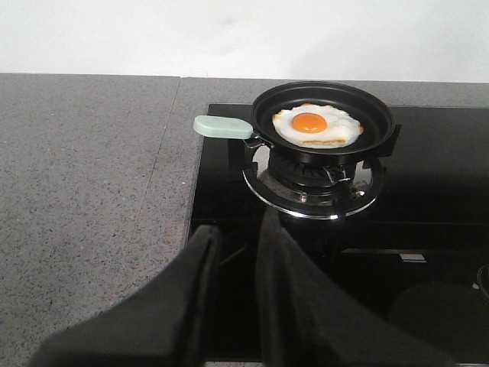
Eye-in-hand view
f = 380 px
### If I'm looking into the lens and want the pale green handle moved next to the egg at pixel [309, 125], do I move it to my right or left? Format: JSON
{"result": "left"}

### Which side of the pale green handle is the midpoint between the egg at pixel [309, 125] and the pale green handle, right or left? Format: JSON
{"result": "right"}

